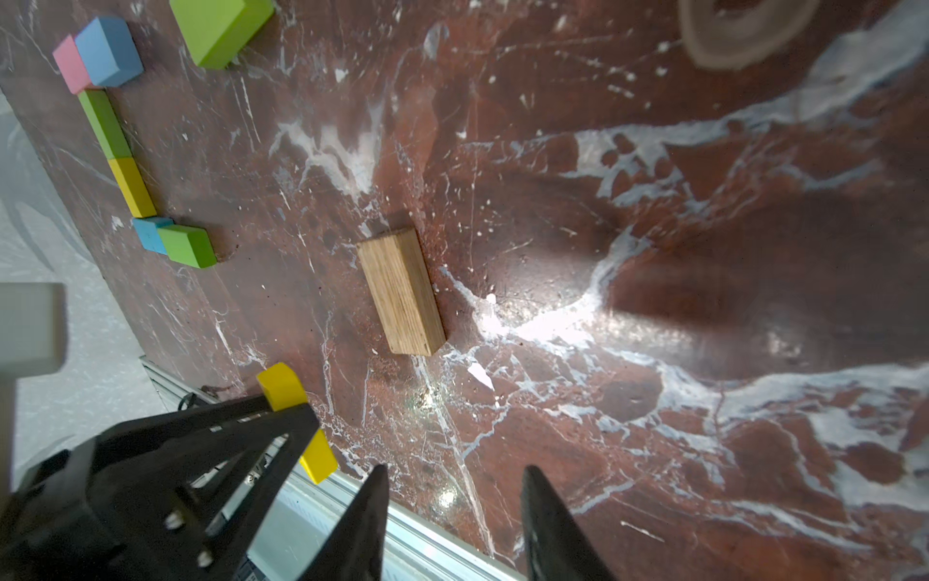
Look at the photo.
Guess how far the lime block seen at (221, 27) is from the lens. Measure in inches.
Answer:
It's roughly 6.2 inches from the lens.
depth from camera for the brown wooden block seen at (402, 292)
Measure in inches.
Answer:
The depth is 6.3 inches.
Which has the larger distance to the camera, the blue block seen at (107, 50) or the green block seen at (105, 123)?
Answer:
the green block
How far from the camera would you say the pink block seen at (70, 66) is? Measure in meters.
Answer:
Its depth is about 0.264 meters.
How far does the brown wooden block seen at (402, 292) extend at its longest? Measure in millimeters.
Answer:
My estimate is 61 millimeters.
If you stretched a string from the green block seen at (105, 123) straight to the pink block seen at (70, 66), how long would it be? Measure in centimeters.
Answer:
Straight line: 4.0 centimeters.
